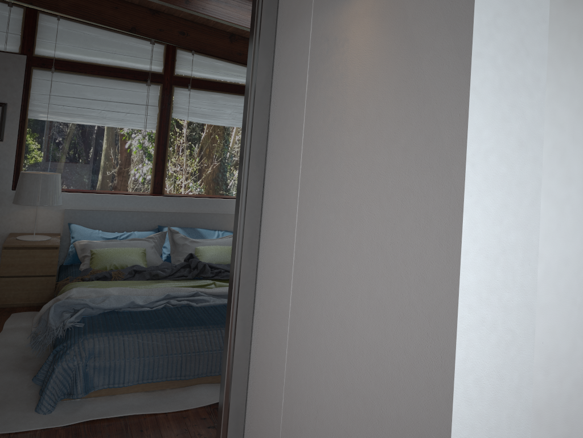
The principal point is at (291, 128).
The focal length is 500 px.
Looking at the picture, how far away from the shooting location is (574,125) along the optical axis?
63.9 inches

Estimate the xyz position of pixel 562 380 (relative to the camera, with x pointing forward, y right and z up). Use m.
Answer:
(1.57, 0.86, -0.79)

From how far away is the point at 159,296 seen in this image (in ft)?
11.5

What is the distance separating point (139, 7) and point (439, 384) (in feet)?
17.3

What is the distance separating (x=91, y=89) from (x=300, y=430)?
4623 mm

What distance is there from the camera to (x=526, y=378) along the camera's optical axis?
0.75 meters

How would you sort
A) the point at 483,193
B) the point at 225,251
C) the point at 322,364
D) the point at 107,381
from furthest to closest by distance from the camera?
the point at 225,251
the point at 107,381
the point at 322,364
the point at 483,193

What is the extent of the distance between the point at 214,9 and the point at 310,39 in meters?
3.20

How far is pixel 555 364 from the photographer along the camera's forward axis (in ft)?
5.10

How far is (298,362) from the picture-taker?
3.69 feet

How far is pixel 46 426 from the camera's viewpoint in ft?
7.92

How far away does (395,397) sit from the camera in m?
0.80

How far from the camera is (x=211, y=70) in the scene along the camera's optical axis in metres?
5.60

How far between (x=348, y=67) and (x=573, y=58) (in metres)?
1.00

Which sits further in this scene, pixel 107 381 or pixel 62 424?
pixel 107 381

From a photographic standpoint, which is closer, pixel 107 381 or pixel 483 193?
pixel 483 193

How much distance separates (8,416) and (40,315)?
806mm

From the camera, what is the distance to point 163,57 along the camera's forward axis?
539 cm

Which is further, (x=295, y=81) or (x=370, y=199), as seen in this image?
(x=295, y=81)

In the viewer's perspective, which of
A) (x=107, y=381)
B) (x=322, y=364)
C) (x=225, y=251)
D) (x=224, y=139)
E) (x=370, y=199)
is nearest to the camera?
(x=370, y=199)

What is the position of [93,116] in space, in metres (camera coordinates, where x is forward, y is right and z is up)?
(5.06, -2.02, 0.13)

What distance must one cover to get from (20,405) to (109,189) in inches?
109

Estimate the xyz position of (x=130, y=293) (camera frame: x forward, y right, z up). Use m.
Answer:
(3.52, -1.14, -1.16)
